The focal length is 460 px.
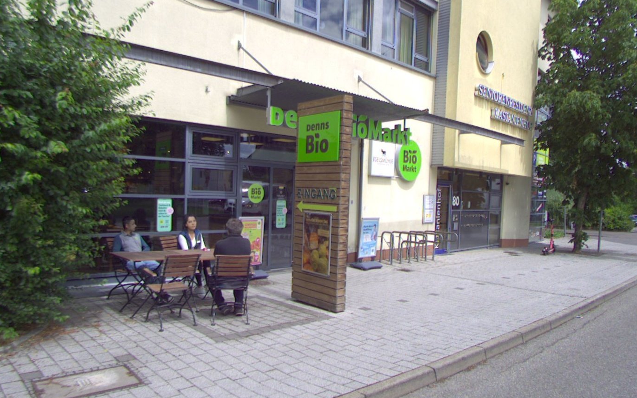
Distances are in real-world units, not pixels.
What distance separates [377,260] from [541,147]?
1418 centimetres

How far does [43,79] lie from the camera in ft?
14.2

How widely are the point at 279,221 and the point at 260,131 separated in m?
1.92

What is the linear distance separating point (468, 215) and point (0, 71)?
1430cm

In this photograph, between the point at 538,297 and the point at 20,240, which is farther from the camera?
the point at 538,297

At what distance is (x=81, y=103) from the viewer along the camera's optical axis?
4.99 m

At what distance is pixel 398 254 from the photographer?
12.8 m

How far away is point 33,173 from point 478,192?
17.1 meters

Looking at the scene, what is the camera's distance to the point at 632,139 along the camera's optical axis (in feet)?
50.8

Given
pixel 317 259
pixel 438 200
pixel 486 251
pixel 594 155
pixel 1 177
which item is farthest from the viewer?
pixel 594 155

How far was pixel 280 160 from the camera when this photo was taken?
32.7ft

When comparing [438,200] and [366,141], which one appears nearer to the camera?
[366,141]

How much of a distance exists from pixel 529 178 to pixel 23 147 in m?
19.7

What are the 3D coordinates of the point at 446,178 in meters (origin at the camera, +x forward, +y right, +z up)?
(17.75, 4.86, 0.74)

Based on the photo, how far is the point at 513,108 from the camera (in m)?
16.1

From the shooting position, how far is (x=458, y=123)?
40.6 ft

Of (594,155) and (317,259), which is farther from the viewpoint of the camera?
(594,155)

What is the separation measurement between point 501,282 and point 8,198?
28.6ft

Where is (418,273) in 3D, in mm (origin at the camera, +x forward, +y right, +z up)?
(10412, 2237, -1617)

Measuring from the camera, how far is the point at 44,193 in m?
4.77

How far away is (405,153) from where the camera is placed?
12769 mm

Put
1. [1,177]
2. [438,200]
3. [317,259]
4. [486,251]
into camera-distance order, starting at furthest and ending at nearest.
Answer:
[486,251] → [438,200] → [317,259] → [1,177]

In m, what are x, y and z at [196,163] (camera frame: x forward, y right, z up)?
(8.62, -2.30, 0.64)
